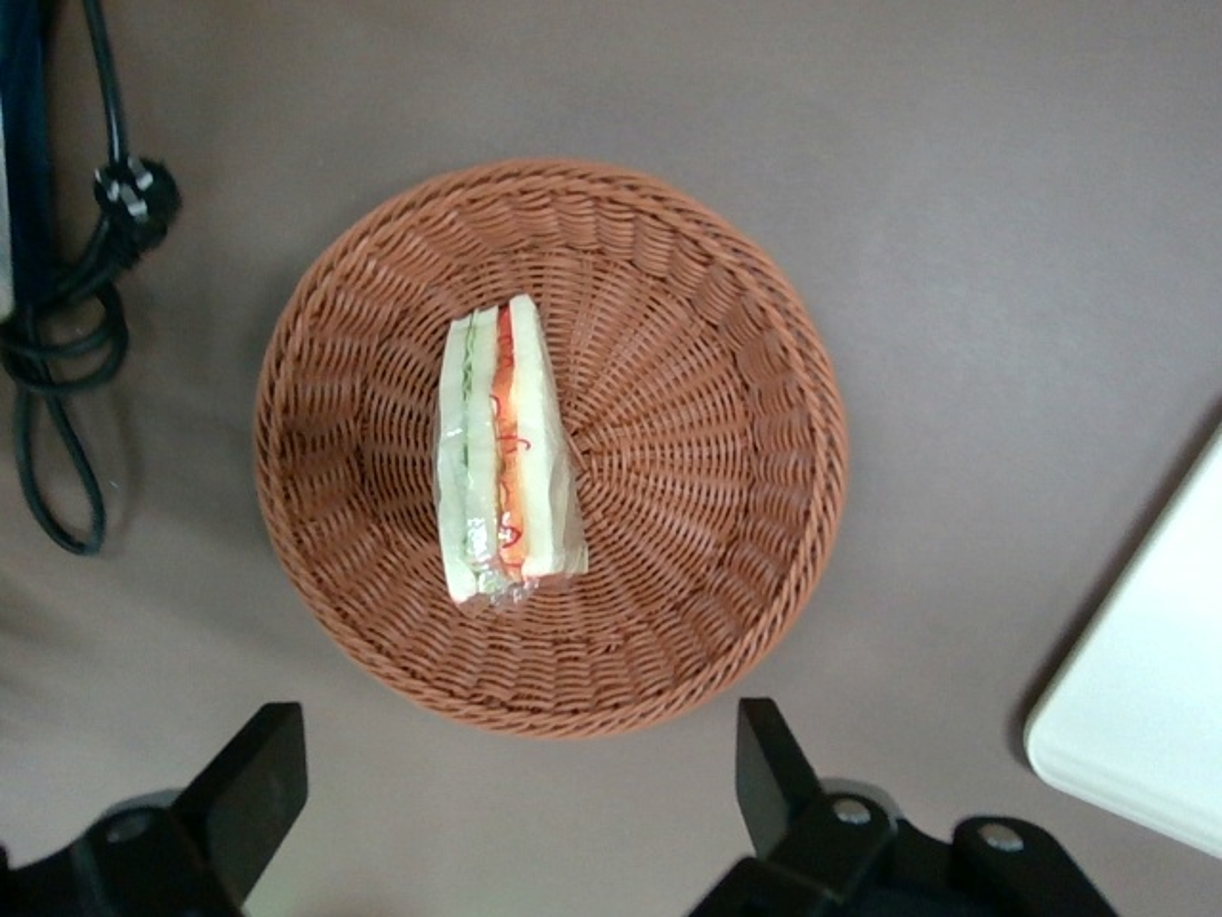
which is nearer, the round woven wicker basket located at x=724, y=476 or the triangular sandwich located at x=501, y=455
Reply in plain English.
Weighing the round woven wicker basket located at x=724, y=476 against the triangular sandwich located at x=501, y=455 for camera distance, the nearer is the triangular sandwich.
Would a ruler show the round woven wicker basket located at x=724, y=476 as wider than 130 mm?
yes
